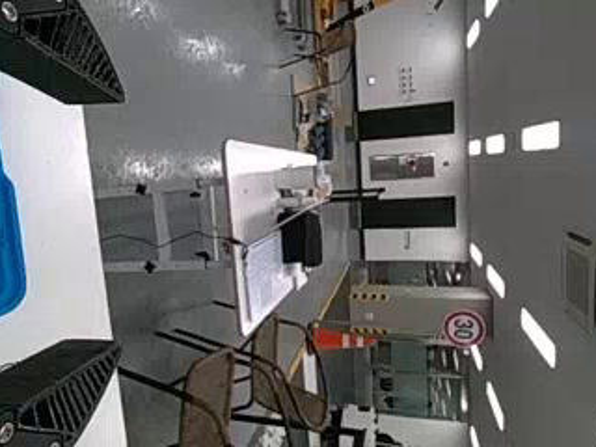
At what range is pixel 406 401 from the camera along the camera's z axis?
32.985 feet

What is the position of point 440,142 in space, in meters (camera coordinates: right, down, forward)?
(2.935, -1.685, 8.532)

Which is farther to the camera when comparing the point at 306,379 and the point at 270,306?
the point at 306,379

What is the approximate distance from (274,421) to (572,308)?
10.578ft

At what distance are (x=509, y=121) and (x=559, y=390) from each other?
3.544 metres

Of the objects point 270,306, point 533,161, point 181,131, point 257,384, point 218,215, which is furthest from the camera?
point 533,161

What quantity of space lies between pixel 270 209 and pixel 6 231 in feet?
3.865

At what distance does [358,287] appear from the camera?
8610 millimetres

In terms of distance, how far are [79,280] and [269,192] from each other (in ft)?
3.298

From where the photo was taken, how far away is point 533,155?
5.022m

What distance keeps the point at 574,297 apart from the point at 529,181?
1.795 metres

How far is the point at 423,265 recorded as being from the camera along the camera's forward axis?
9775 mm

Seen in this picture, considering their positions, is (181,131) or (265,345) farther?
(181,131)

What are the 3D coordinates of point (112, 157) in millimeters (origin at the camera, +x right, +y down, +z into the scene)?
(-823, -294, 1734)

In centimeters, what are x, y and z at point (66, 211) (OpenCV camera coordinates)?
(-30.2, -1.6, 50.4)

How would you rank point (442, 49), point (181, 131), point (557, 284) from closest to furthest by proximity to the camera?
point (181, 131)
point (557, 284)
point (442, 49)

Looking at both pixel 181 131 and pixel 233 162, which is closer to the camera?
pixel 233 162

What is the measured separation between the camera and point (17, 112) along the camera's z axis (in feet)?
1.435

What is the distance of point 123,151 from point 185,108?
643 mm

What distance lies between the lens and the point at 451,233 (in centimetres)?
920.6

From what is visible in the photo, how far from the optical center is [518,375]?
19.378 ft

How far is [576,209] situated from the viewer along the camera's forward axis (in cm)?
390.2

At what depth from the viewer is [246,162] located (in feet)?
4.279
